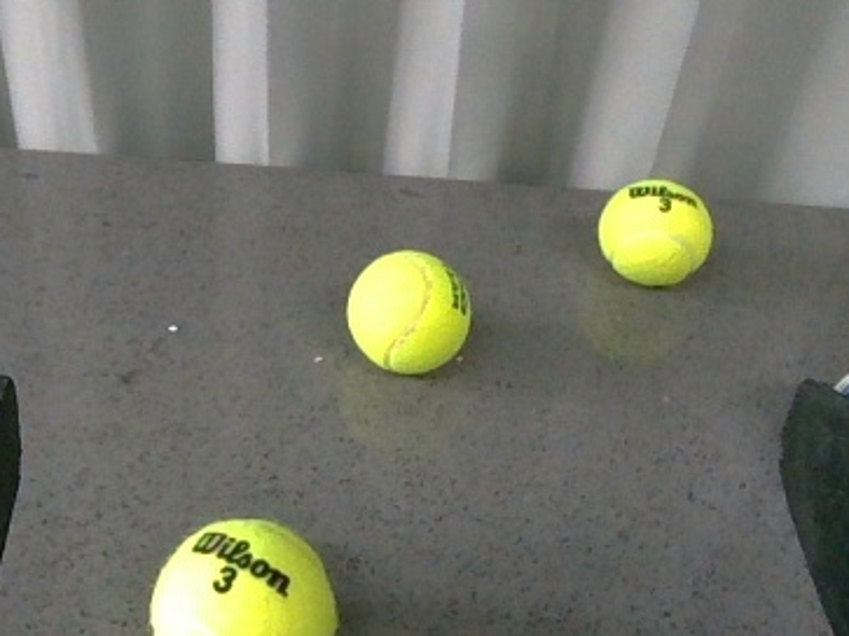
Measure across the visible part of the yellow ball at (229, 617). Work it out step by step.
Physical size ≈ 6.6 cm
Edges: (150, 617), (335, 617)
Apparent size = 335 − 150 = 185 px
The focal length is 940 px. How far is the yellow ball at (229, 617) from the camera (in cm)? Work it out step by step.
Distance = focal length × physical size ÷ apparent size = 940 × 6.6 ÷ 185 = 33.5 cm
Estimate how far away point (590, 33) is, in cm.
66.6
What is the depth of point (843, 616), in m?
0.09
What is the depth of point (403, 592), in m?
0.39
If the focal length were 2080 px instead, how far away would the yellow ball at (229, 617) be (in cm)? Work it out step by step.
Distance = focal length × physical size ÷ apparent size = 2080 × 6.6 ÷ 185 = 74.2 cm
